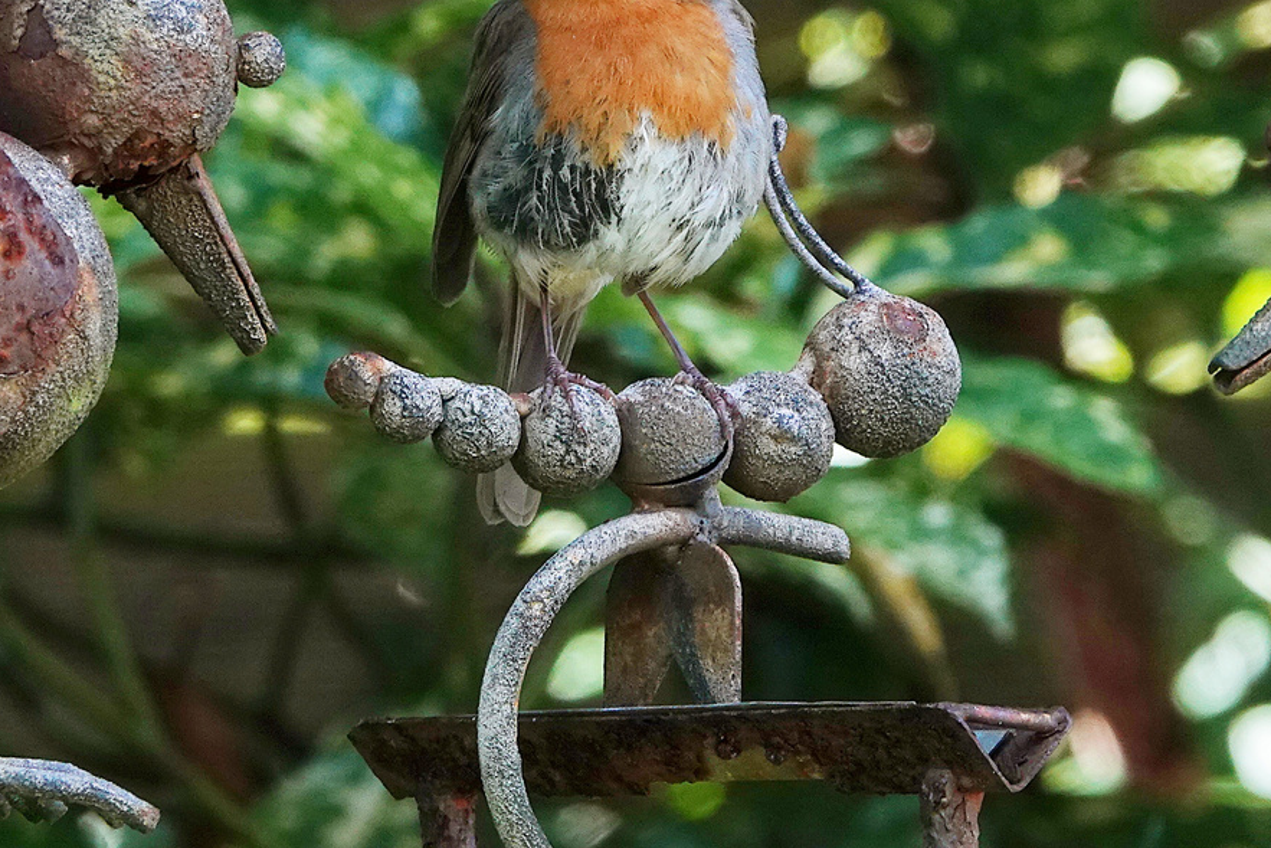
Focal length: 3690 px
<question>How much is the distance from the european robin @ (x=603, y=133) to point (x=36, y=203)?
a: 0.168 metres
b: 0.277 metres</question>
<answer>a</answer>
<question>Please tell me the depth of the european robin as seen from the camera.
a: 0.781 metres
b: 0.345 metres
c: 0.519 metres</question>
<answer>a</answer>
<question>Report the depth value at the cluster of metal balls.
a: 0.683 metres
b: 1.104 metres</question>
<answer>a</answer>
